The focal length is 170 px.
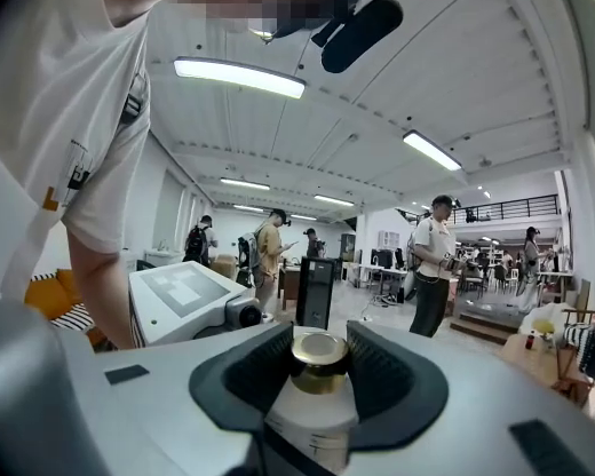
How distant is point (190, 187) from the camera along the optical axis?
4895 millimetres

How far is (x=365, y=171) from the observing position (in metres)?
3.37

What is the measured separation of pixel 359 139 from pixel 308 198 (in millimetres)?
2916

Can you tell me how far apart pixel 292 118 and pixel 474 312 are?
178.24 inches

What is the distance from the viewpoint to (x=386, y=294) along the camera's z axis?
13.732ft

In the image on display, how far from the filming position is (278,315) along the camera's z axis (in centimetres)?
284.8

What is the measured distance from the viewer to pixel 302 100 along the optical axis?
161.4 centimetres

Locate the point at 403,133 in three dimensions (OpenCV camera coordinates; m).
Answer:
(1.423, -1.463, 1.877)

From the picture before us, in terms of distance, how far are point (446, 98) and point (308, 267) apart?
2.73 m

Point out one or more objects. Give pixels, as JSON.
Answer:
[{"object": "gold cap", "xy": [320, 357]}]

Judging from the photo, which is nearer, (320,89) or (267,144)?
(320,89)

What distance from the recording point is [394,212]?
5.06 m

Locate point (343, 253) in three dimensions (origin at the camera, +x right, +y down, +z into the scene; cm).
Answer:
(153.5, 52.0, 556.1)

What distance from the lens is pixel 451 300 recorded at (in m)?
2.55

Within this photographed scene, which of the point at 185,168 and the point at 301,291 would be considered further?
the point at 185,168

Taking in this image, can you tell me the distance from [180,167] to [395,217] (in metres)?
6.43

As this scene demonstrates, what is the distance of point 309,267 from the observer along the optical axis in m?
2.36

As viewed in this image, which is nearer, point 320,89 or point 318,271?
point 320,89
